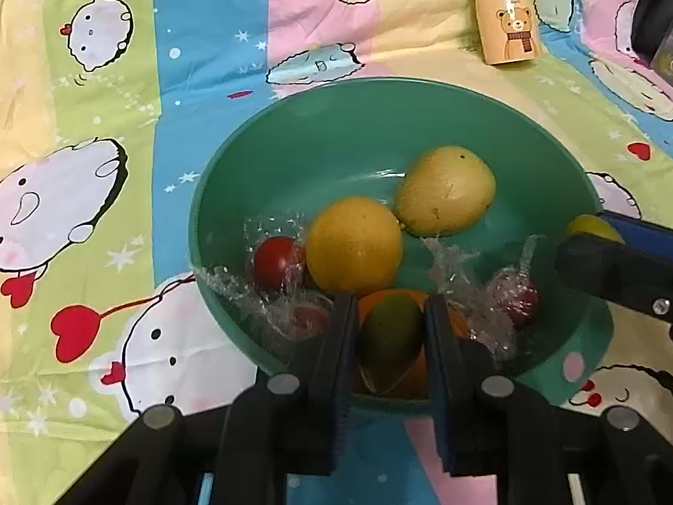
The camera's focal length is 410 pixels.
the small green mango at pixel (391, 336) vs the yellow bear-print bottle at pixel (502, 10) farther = yellow bear-print bottle
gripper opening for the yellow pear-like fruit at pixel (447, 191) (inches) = 2.1
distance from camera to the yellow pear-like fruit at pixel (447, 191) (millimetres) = 243
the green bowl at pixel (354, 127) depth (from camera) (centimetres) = 26.9
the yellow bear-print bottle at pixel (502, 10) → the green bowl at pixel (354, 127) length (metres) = 0.256
